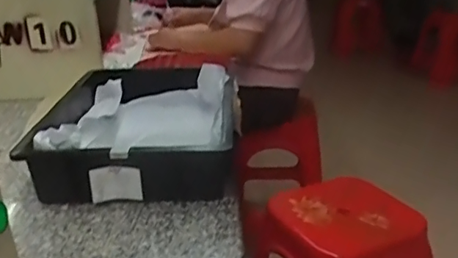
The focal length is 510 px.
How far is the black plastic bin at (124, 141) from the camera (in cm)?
86.3
